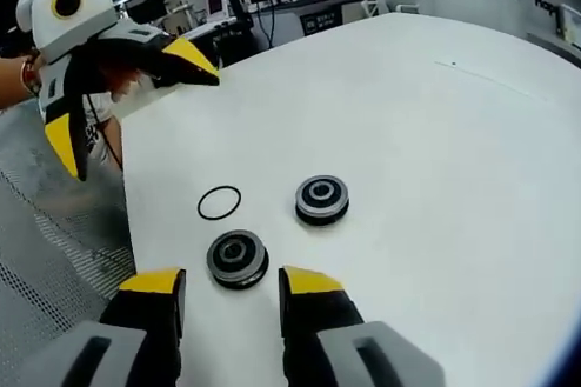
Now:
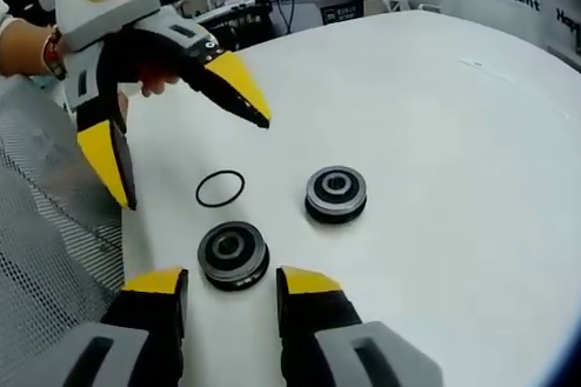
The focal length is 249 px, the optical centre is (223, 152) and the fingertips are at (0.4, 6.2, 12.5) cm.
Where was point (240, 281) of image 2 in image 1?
[244, 281]
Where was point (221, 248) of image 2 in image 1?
[227, 253]
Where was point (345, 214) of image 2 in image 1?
[330, 216]
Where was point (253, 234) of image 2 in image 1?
[253, 240]
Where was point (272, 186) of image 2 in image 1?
[265, 196]
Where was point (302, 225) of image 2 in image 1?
[294, 228]
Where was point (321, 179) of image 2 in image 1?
[308, 187]
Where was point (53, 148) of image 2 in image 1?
[44, 175]
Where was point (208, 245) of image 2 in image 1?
[216, 251]
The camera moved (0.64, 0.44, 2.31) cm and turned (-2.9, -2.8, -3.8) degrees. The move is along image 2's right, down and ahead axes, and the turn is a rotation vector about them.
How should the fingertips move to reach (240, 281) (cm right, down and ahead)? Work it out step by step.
In image 1: (244, 281)
Lens distortion: too large to triangulate
Estimated depth ≈ 12.6 cm
Right of the camera ≈ 0.9 cm
Down from the camera ≈ 7.3 cm
Offset = (right, down, depth) - fingertips = (0.9, 7.3, 12.6) - (0.4, 6.2, 12.5) = (0.5, 1.1, 0.1) cm
Between the fingers? maybe
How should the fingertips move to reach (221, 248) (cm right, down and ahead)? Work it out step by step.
In image 1: (227, 253)
Lens distortion: too large to triangulate
Estimated depth ≈ 14.0 cm
Right of the camera ≈ -0.1 cm
Down from the camera ≈ 5.7 cm
Offset = (right, down, depth) - fingertips = (-0.1, 5.7, 14.0) - (0.4, 6.2, 12.5) = (-0.5, -0.5, 1.5) cm
Between the fingers? maybe
